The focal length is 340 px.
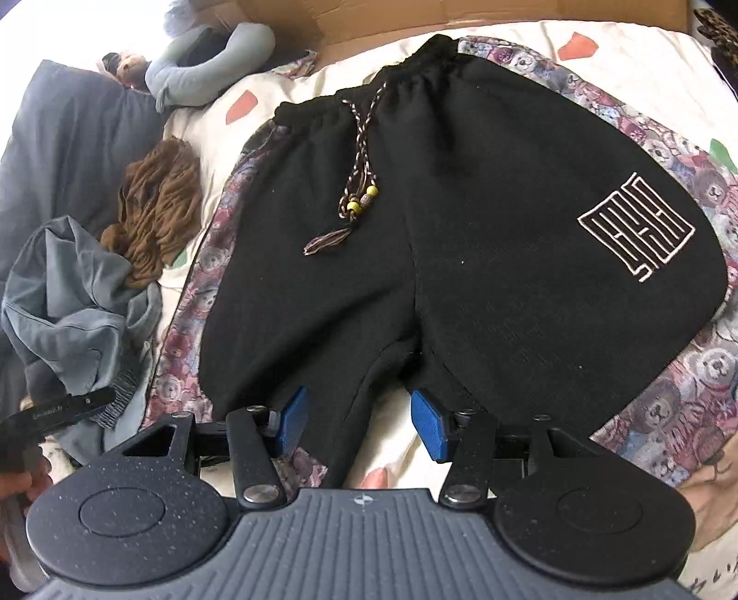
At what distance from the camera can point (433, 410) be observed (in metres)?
0.10

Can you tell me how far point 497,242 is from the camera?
0.26m

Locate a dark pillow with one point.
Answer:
[69,134]

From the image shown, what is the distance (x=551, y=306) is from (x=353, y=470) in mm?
195

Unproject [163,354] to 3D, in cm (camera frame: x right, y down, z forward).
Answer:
(-26.0, 5.4, 38.7)

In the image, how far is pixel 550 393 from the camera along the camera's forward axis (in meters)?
0.20

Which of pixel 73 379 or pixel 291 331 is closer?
pixel 291 331

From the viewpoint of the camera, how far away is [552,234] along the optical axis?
0.24 metres

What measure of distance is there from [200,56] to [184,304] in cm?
56.6

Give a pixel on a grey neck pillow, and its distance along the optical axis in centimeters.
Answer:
(208,69), 49.1 centimeters

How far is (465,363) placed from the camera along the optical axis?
0.770 feet

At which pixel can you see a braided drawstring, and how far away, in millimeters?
(355, 194), 343 millimeters

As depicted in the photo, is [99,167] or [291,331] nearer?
[291,331]

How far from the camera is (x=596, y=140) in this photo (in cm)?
24.0

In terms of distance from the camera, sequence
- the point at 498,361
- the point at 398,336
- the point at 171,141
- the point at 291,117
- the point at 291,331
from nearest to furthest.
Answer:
the point at 498,361 < the point at 398,336 < the point at 291,331 < the point at 291,117 < the point at 171,141

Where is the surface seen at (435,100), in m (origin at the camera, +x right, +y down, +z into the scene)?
(0.078, -0.236, 0.325)

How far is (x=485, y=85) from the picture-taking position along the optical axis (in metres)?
0.31

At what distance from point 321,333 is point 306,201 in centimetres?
16.5

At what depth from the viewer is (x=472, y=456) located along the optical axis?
7.0cm

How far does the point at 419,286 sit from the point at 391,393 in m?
0.09
